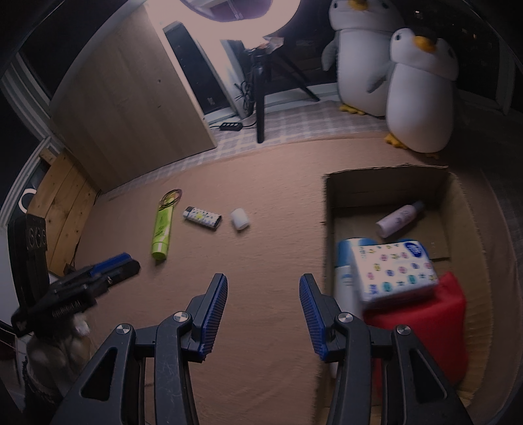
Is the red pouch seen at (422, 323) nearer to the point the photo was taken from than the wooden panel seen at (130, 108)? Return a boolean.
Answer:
true
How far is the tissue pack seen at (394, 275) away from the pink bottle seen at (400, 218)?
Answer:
0.091 m or so.
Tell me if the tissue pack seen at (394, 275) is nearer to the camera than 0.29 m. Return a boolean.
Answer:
true
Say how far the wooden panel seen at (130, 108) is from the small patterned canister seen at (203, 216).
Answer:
About 0.358 m.
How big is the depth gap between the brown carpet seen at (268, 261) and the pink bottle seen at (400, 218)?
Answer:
0.064 m farther.
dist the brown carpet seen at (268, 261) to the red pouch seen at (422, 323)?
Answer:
Approximately 0.192 m.
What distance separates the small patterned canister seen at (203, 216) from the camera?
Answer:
Roughly 0.320 m.
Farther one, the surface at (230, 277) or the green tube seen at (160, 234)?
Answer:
The green tube seen at (160, 234) is deeper.
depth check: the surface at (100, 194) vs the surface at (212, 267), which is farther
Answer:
The surface at (100, 194) sits farther back.
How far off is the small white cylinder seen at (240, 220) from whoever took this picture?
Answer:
That's 0.289 m.
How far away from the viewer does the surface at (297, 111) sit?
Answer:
0.408 m.
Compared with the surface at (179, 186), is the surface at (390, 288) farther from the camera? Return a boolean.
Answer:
false
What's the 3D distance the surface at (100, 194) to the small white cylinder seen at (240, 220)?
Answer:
It comes to 0.746 m.
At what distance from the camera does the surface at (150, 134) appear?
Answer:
0.414 m, roughly.
